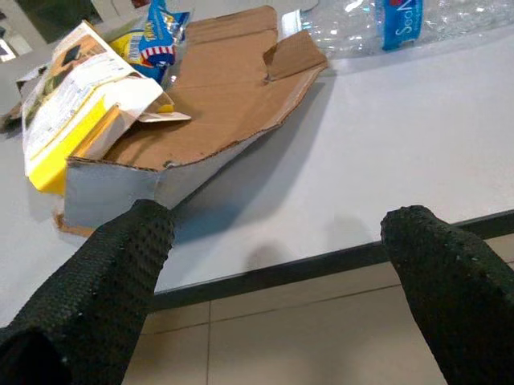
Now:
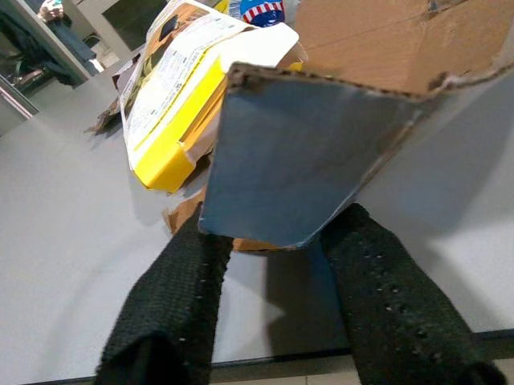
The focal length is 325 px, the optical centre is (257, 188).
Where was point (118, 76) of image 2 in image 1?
[23, 83]
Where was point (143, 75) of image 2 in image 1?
[44, 94]
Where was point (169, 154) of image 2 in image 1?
[59, 167]
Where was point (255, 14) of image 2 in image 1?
[150, 53]
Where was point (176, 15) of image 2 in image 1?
[79, 45]
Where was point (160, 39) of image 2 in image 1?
[62, 64]
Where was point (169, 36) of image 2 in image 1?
[70, 65]
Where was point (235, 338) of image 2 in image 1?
hidden
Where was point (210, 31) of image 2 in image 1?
[103, 70]
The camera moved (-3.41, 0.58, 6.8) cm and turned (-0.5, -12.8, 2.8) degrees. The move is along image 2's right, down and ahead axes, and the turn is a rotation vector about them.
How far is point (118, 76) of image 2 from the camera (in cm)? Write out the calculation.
Same point in image 1: (23, 83)
Lens distortion: small
Corrected for the turn = (23, 83) rotated by (0.5, 12.8, -2.8) degrees = (115, 101)
Parallax in y = 101 − 76 = 25 px
Pixels from centre = 101 − 188 = -87 px
Depth = (focal length × move down − pixels from centre × move ahead) ÷ parallax = (325 × 0.58 − (-87) × 6.8) ÷ 25 = (188.5 − (-591.6)) ÷ 25 = 780.1 ÷ 25 = 31.2 cm
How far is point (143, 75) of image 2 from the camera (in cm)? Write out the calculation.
Same point in image 1: (44, 94)
Lens distortion: small
Corrected for the turn = (44, 94) rotated by (0.5, 12.8, -2.8) degrees = (132, 109)
Parallax in y = 109 − 75 = 34 px
Pixels from centre = 109 − 188 = -79 px
Depth = (focal length × move down − pixels from centre × move ahead) ÷ parallax = (325 × 0.58 − (-79) × 6.8) ÷ 34 = (188.5 − (-537.2)) ÷ 34 = 725.7 ÷ 34 = 21.3 cm
